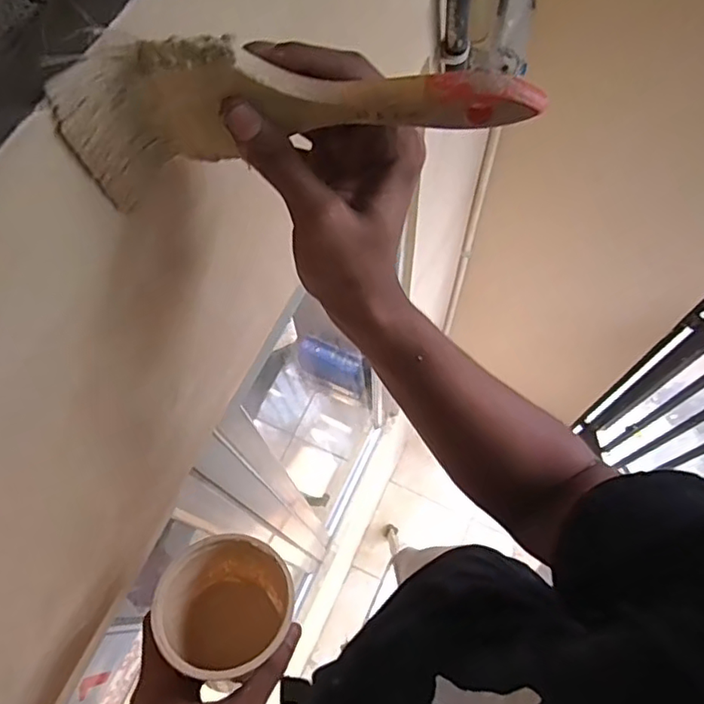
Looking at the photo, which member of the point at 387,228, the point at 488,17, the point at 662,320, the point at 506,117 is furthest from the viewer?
the point at 662,320

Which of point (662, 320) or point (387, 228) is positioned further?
point (662, 320)

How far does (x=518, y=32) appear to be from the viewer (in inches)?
32.24

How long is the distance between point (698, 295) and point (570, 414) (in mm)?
656

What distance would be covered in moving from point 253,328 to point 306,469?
213.5 centimetres

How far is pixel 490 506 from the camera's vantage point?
43.7 cm

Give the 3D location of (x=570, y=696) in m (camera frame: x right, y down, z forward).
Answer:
(0.090, 0.142, 0.239)

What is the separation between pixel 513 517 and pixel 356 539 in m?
2.144

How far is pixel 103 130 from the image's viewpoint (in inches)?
9.54

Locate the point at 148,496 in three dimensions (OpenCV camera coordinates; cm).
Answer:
(-15.1, 10.8, 43.3)

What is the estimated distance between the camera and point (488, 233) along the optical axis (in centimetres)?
160.2

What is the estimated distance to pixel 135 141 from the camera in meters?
0.259

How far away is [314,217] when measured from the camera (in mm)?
265

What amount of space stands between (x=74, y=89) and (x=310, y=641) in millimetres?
2343

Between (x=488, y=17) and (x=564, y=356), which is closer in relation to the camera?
(x=488, y=17)

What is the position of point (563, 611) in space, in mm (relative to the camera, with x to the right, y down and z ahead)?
(111, 136, 305)

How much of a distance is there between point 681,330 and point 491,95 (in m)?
1.567

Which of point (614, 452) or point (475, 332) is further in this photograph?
point (614, 452)

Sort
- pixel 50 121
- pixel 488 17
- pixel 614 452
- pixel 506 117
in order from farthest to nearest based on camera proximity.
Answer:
1. pixel 614 452
2. pixel 488 17
3. pixel 506 117
4. pixel 50 121

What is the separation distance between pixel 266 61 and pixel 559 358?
1.677 meters

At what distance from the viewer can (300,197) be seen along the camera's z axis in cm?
26.5

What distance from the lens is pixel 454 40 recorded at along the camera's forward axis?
0.642 m

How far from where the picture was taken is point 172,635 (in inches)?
14.84
